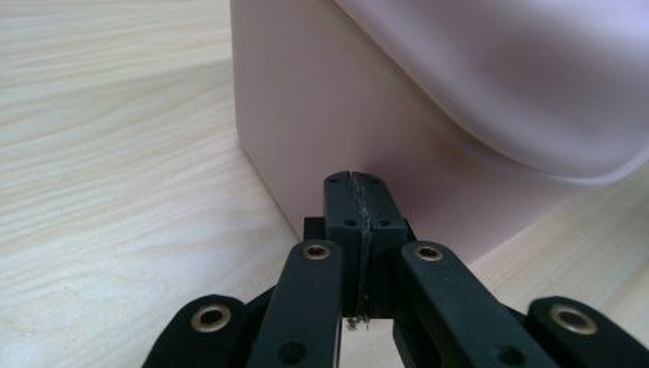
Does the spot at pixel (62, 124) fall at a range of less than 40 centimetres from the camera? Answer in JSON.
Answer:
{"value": true}
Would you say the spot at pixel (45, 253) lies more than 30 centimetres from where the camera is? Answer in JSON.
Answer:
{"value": false}
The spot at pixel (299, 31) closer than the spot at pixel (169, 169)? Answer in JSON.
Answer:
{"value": true}
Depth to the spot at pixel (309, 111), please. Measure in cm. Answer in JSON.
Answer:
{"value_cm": 11.7}
